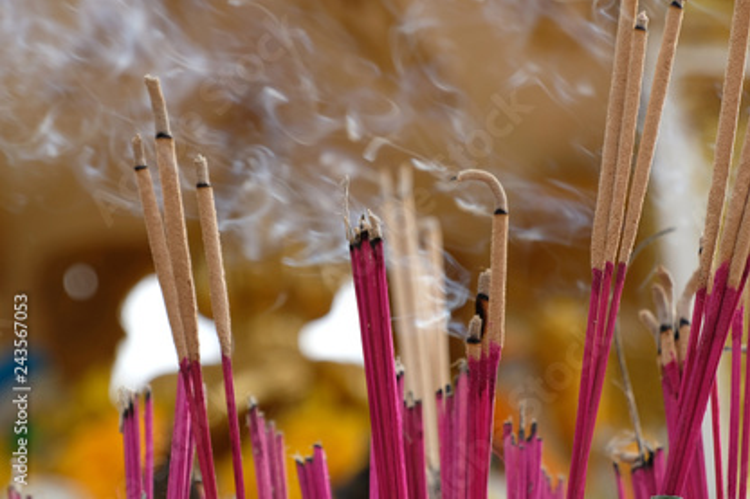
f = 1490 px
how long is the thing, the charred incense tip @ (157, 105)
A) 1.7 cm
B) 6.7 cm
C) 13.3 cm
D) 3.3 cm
A
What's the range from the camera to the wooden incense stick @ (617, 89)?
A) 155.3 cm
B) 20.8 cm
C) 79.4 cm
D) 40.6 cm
D
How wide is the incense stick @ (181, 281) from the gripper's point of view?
0.4 cm.
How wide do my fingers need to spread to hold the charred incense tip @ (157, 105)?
0.3 cm.
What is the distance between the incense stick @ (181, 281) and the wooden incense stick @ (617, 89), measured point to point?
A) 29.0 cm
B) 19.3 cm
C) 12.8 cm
C
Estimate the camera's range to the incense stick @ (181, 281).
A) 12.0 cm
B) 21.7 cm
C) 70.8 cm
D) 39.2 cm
D
